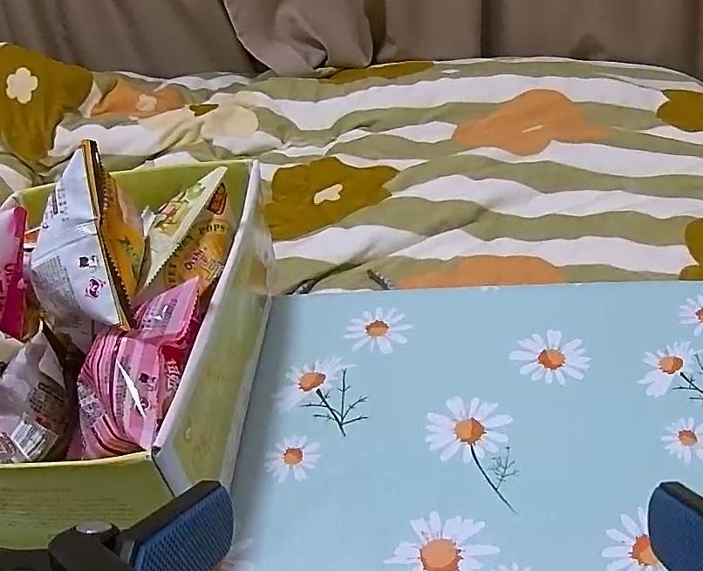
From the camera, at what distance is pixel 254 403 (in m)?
0.49

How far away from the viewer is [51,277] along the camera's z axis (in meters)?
0.36

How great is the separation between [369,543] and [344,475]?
2.26 inches

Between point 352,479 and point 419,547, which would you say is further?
point 352,479

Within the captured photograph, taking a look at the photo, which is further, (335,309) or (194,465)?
(335,309)

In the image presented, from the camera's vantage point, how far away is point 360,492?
0.42 m

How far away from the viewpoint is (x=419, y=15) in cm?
144.4

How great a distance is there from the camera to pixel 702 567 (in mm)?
94

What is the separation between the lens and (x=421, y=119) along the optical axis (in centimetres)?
121.2

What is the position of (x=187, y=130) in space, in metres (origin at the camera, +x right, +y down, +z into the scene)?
(-0.330, -0.311, 1.250)

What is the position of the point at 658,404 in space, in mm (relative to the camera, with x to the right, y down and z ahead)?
(226, 86, 437)

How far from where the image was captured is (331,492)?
0.42 metres

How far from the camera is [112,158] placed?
4.048ft

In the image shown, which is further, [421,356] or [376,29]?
[376,29]

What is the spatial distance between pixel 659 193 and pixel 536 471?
70.8 cm

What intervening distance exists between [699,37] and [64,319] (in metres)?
1.58

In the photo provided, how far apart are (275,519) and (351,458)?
0.07 meters

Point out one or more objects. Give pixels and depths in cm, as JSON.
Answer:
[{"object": "green-striped flower duvet", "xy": [514, 165], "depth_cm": 104.8}, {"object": "light-blue daisy-print table", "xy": [514, 409], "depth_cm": 45.7}, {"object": "white bag", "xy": [78, 252], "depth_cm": 36.1}, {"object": "pink striped bag", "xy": [130, 383], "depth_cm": 34.6}, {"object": "yellow-green cardboard box", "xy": [34, 487], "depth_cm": 32.9}]
